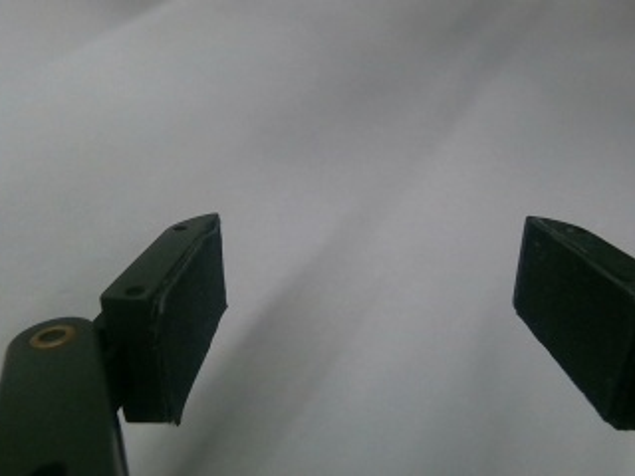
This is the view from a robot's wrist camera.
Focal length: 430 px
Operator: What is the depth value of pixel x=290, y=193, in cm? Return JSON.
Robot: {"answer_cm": 16.6}
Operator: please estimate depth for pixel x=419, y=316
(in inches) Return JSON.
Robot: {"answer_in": 6.0}
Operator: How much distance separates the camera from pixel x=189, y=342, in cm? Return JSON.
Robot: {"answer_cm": 8.0}
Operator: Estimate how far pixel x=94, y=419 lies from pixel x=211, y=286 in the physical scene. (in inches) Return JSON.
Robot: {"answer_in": 1.6}
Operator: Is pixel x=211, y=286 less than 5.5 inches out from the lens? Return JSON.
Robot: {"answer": true}
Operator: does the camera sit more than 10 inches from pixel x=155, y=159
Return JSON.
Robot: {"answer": false}
